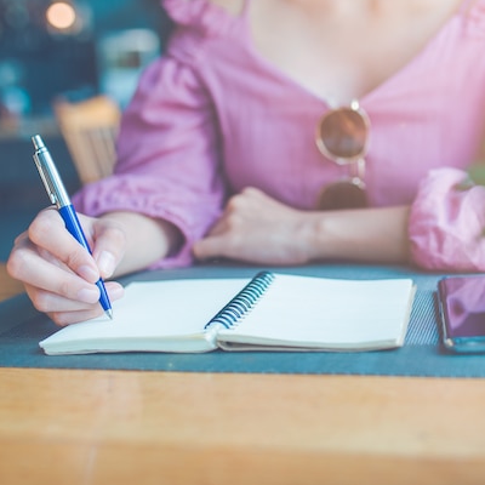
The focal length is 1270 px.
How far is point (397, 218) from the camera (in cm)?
111.7
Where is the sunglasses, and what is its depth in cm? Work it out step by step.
Position in the image: (344, 152)
Opposite edges: (342, 209), (346, 107)
Apparent span = sqrt((346 - 342)^2 + (209 - 107)^2) = 102 px
Actual span ≈ 10.0 cm
Depth = focal length * actual span / apparent span = 1270 * 10.0 / 102 = 124.5 cm
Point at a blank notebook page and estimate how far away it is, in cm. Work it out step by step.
Position in the image: (327, 311)
Opposite edges: (221, 332), (410, 303)
Apparent span = sqrt((410 - 221)^2 + (332 - 303)^2) = 191 px
Actual span ≈ 13.7 cm
Depth = focal length * actual span / apparent span = 1270 * 13.7 / 191 = 91.1 cm
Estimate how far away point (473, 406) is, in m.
0.73
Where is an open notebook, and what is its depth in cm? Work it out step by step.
Position in the image: (246, 315)
Opposite edges: (43, 341), (410, 308)
Apparent span = sqrt((410 - 43)^2 + (341 - 308)^2) = 368 px
Actual span ≈ 26.2 cm
Depth = focal length * actual span / apparent span = 1270 * 26.2 / 368 = 90.4 cm
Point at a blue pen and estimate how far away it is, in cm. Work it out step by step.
Position in the image: (63, 206)
Opposite edges: (32, 136), (112, 318)
Apparent span = sqrt((112 - 32)^2 + (318 - 136)^2) = 199 px
Actual span ≈ 15.1 cm
Depth = focal length * actual span / apparent span = 1270 * 15.1 / 199 = 96.4 cm
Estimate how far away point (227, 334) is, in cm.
84.8
